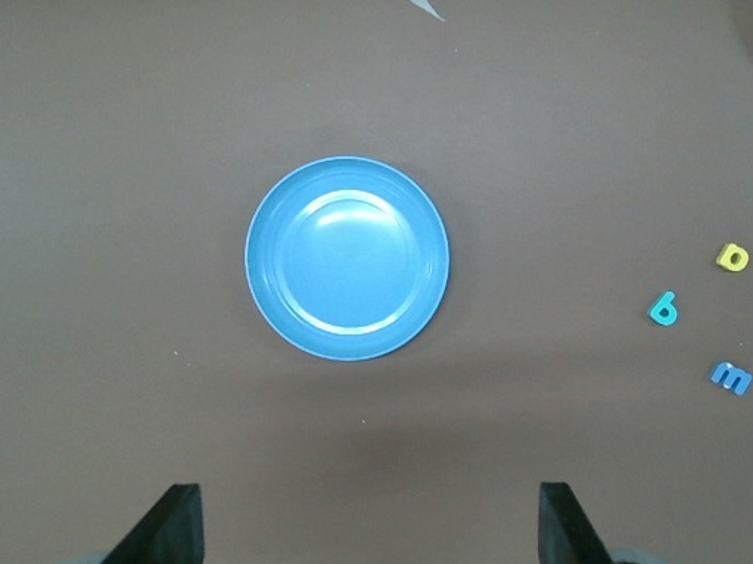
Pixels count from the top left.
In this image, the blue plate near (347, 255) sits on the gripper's left.
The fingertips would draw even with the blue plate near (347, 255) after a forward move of 0.410 m.
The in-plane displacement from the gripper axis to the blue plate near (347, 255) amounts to 0.051 m to the left and 0.051 m up.
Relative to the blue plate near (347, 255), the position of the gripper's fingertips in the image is lower.
